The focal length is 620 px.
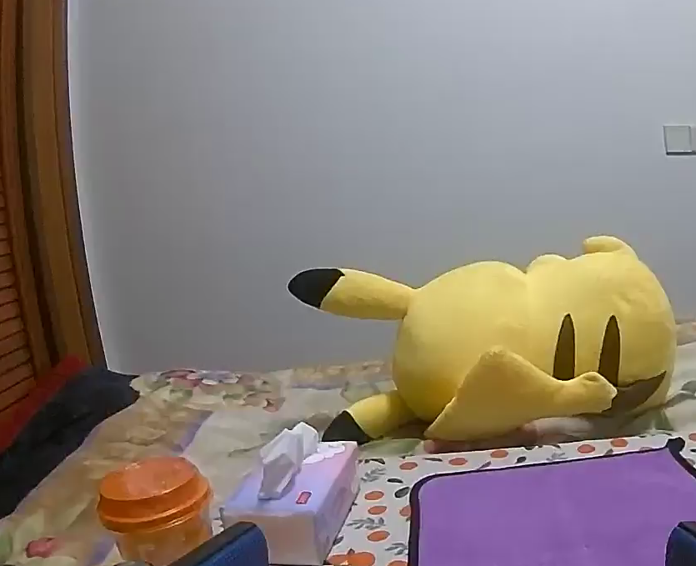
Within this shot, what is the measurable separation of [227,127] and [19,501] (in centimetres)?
146.1

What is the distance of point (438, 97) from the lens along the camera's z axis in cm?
180.0

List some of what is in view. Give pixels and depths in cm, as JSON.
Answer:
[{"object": "tissue box", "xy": [299, 499], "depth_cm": 51.0}, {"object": "orange-lidded jar", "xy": [153, 508], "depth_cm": 37.4}, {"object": "orange-print cloth", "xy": [374, 558], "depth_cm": 50.0}, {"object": "purple towel", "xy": [549, 533], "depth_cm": 48.5}, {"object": "yellow plush toy", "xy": [533, 341], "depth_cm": 76.1}]

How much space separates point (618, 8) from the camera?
65.58 inches

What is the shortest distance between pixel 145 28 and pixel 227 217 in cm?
73.8

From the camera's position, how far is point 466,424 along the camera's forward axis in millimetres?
731

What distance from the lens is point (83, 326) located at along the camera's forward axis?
1958 mm

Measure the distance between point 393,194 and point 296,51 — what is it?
0.555 metres

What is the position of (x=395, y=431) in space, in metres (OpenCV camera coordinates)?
(0.065, 0.206, 0.849)

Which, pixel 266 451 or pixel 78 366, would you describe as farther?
pixel 78 366

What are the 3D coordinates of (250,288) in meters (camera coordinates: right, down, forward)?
(-0.312, 0.013, 1.976)

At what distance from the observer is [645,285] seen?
75.3cm

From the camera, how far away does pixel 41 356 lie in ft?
3.190

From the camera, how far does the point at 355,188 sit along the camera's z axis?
1878 millimetres

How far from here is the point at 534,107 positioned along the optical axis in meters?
1.755

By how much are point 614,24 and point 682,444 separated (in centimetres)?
151.6

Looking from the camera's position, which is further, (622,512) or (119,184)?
(119,184)

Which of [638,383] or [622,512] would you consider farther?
[638,383]
